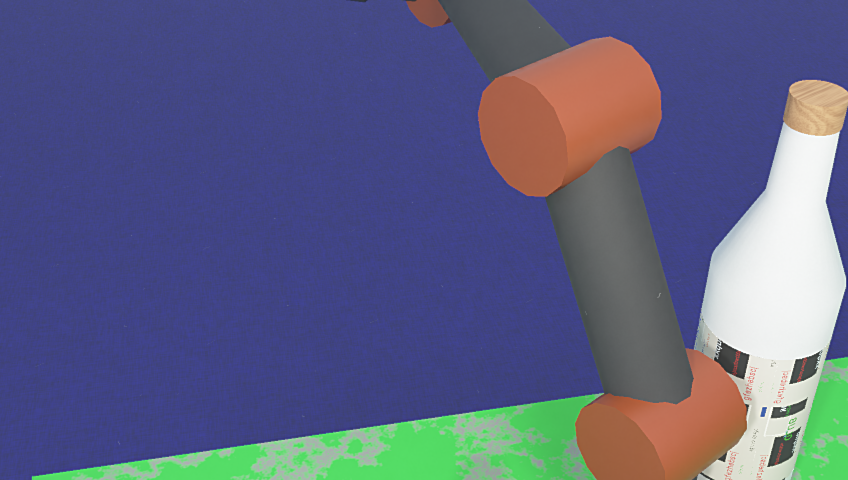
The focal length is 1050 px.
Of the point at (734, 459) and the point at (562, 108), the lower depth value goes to the point at (562, 108).
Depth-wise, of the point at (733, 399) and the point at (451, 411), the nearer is the point at (733, 399).
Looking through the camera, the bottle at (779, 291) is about fifty-eight centimetres away.
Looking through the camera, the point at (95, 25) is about three hundred three centimetres away.
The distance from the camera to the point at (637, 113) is fifty-four centimetres.
